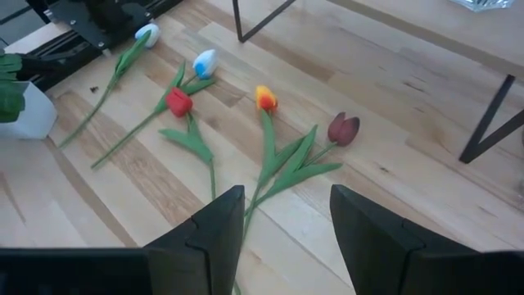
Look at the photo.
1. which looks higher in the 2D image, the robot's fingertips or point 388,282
The robot's fingertips.
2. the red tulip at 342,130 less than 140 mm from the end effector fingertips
No.
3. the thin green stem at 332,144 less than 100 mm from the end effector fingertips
No.
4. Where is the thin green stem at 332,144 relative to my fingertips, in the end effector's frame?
Right: 85 mm, down: 71 mm, forward: 259 mm.
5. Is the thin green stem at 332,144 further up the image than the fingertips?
Yes.
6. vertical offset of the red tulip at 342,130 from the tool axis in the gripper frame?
Down: 45 mm.
